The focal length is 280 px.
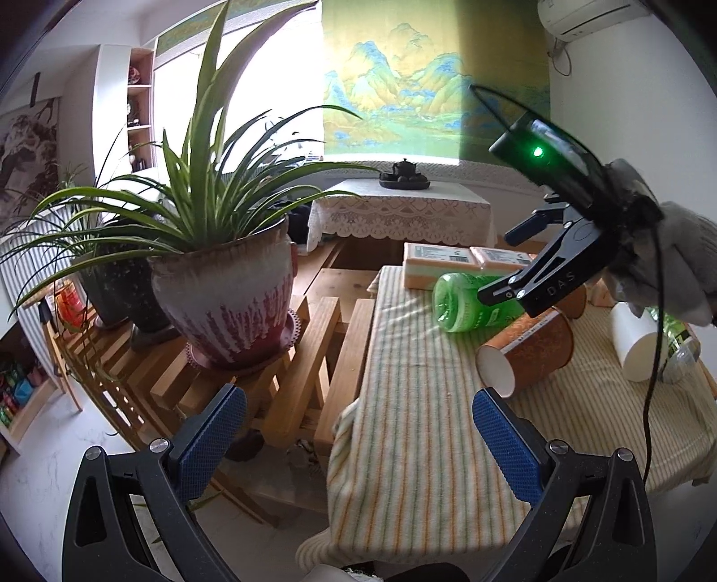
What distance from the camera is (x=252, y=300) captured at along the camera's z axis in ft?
0.744

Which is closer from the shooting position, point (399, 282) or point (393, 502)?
point (393, 502)

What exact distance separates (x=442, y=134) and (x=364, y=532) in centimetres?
177.3

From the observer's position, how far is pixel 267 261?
0.230m

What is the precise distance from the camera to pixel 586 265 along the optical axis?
0.125m

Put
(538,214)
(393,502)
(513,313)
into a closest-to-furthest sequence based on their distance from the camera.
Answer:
1. (393,502)
2. (538,214)
3. (513,313)

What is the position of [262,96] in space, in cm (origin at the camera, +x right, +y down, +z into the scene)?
(-79.2, -169.6, 165.4)

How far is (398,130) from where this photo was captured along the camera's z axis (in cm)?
140.2

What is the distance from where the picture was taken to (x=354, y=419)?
0.214 metres

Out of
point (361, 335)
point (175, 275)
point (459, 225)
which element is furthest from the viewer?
point (459, 225)

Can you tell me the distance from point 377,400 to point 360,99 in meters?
1.712

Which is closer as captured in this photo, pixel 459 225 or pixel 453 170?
pixel 459 225

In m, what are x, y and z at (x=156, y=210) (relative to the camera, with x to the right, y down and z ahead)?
(-0.178, -0.083, 0.182)

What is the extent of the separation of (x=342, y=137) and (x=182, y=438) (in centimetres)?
177.0

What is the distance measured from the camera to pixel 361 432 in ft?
0.659

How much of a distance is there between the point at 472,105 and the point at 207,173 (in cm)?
173.2

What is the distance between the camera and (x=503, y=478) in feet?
0.507

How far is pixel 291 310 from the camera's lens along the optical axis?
14.53 inches

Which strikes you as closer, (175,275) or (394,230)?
(175,275)

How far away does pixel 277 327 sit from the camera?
0.280 m

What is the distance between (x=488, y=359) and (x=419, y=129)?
1.613m

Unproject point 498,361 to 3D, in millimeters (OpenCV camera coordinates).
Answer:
(115, 47, 206)

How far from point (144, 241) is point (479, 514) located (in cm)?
35.9
